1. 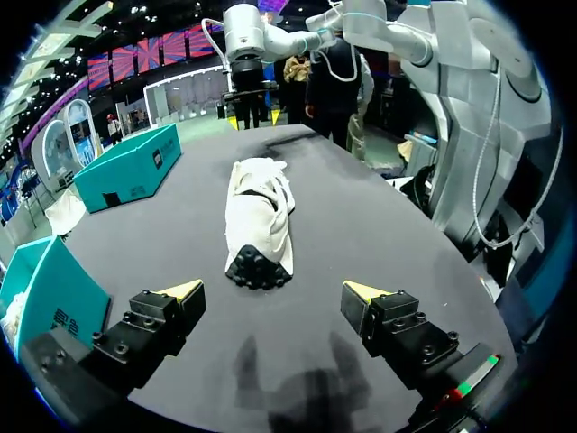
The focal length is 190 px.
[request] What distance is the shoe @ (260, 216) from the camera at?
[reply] around 7.4 inches
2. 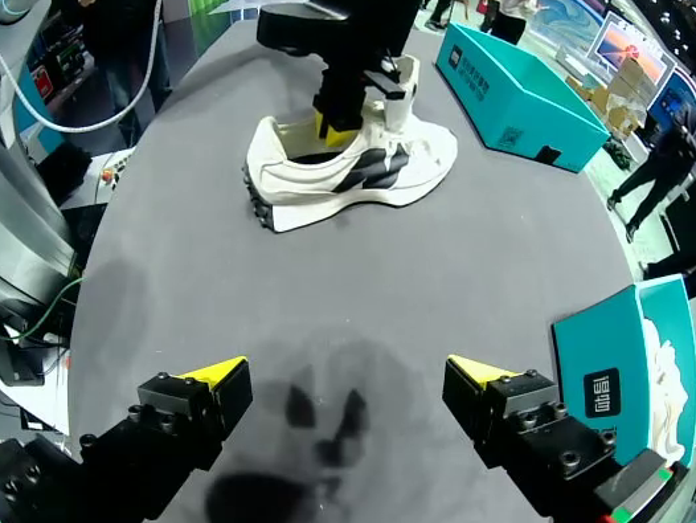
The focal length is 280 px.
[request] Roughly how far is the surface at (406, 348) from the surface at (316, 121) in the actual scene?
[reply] around 10.5 inches
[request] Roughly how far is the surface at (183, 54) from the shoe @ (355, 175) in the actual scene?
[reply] around 125.0 inches
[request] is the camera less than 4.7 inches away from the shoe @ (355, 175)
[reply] no
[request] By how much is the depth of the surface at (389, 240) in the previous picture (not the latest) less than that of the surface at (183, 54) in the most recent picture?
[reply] 65.7 inches
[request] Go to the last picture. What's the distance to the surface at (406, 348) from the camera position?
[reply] around 10.7 inches
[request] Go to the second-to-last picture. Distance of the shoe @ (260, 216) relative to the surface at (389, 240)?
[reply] around 9.1 inches
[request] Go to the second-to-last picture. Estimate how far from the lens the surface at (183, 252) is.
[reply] around 11.3 inches
